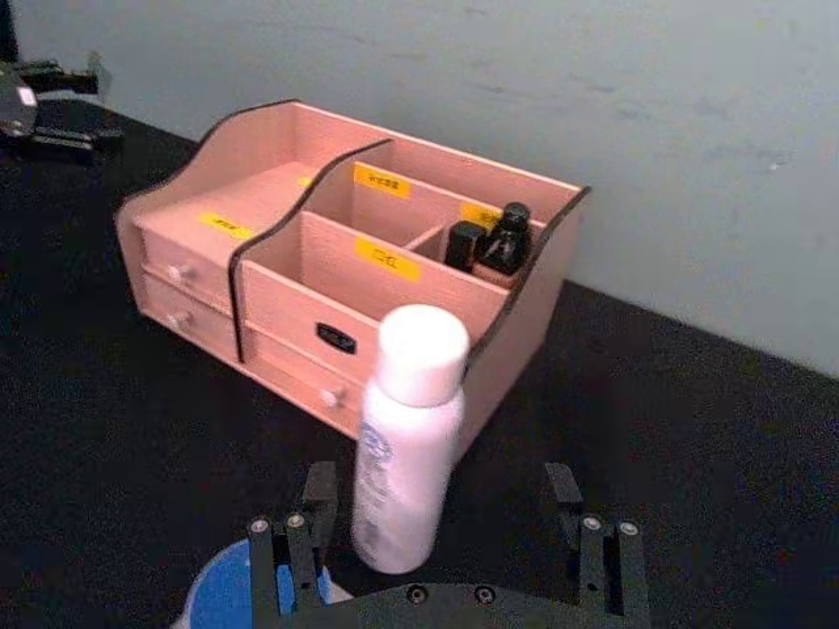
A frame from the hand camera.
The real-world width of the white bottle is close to 4.2 centimeters.
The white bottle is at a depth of 20.5 centimeters.
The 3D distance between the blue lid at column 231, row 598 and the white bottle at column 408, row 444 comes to 9.3 centimeters.
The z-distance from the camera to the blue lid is 20.3 centimeters.
